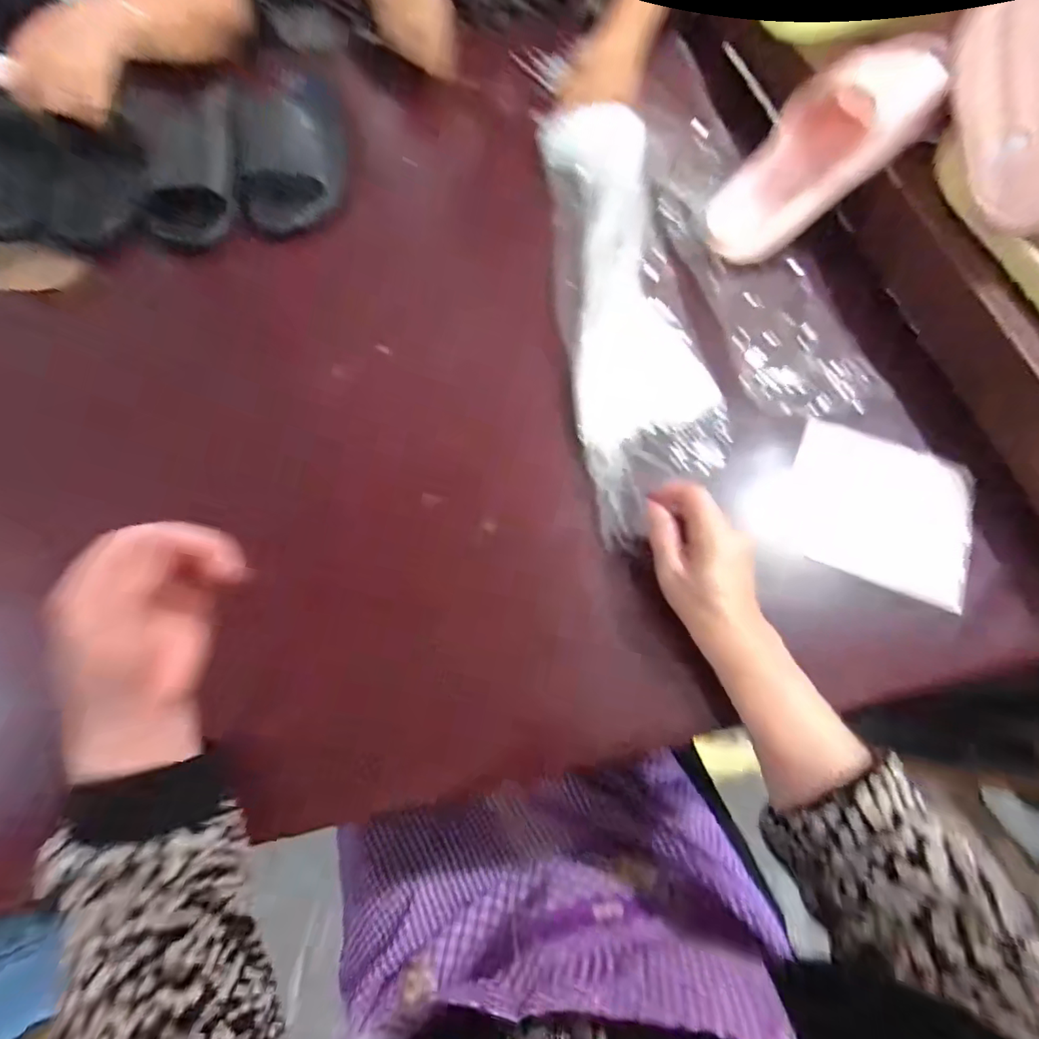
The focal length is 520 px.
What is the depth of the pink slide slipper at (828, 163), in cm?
51.4
